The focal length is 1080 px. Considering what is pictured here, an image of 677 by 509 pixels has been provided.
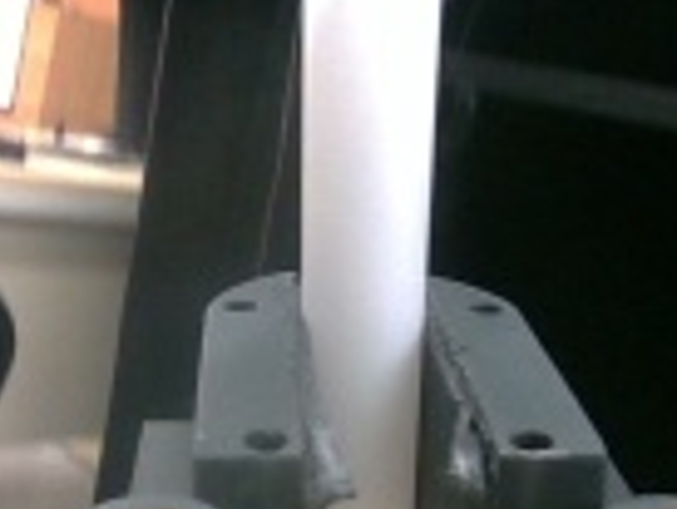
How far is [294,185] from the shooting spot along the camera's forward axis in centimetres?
163.6

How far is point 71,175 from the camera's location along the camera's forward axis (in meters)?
1.851

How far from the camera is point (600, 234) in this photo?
1.469 metres

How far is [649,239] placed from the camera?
142.1 cm

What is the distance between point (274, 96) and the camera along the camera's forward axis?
1.615 m

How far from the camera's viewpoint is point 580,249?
4.885 feet

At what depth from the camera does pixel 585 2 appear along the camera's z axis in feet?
4.901

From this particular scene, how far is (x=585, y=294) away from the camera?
1.483 metres

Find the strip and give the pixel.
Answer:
(368, 155)
